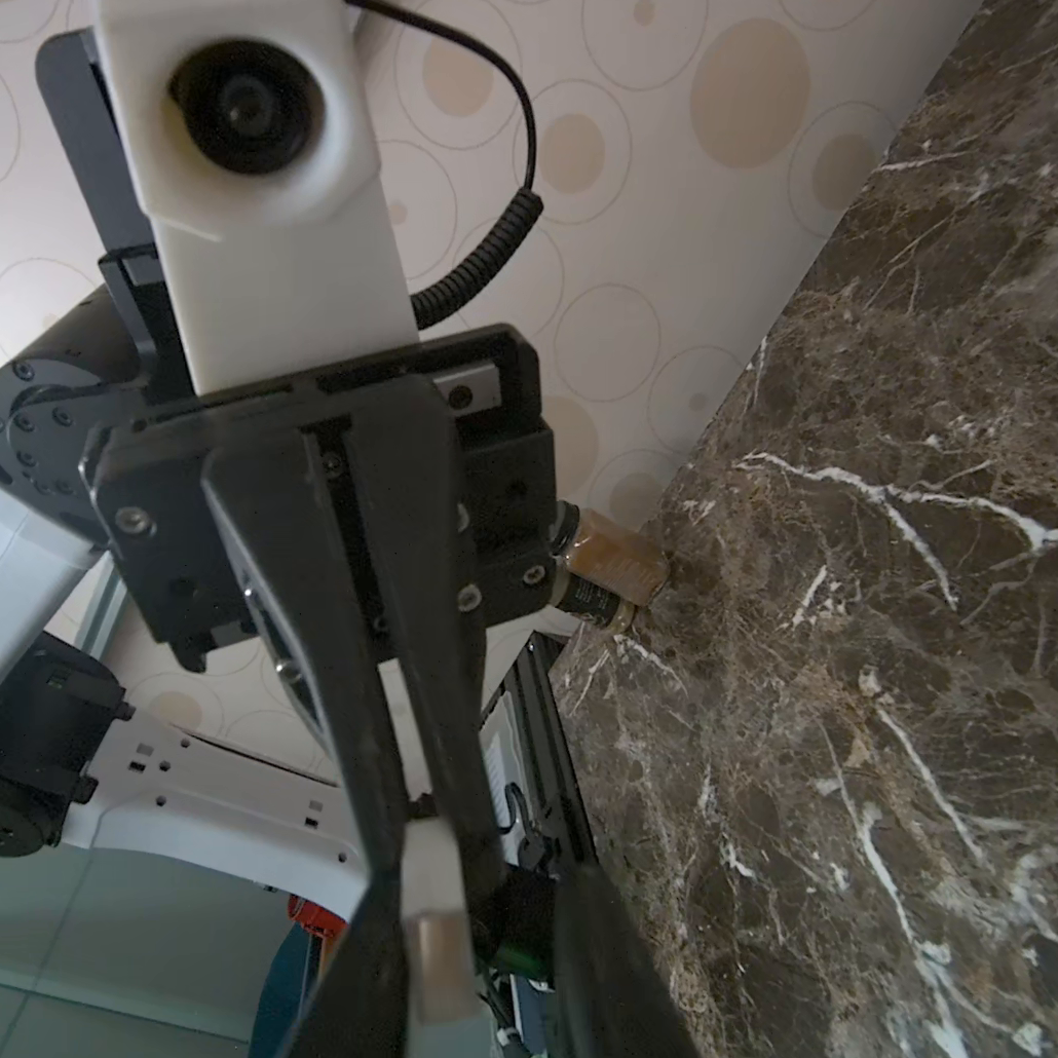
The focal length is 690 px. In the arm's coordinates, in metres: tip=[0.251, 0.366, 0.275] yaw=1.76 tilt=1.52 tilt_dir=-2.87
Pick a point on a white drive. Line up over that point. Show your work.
White drive: at (441, 926)
Going straight down, the gripper lands at: (492, 908)
Offset right in the image ≈ 0.003 m
Offset up in the image ≈ -0.006 m
Image right, in the arm's axes = (cos(yaw), sin(yaw)) = (cos(1.76), sin(1.76)) = (-0.188, 0.982)
Image up, in the arm's axes = (-sin(yaw), cos(yaw)) = (-0.982, -0.188)
Move = offset right × image right + offset up × image up = 0.003 × (-0.188, 0.982) + (-0.006) × (-0.982, -0.188) = (0.005, 0.004) m
New position = tip + move = (0.251, 0.366) + (0.005, 0.004) = (0.256, 0.370) m
Distance to move = √(0.005² + 0.004²) = 0.006 m
Lined up before the move (within 0.02 m)? 0.006 < 0.02, so yes
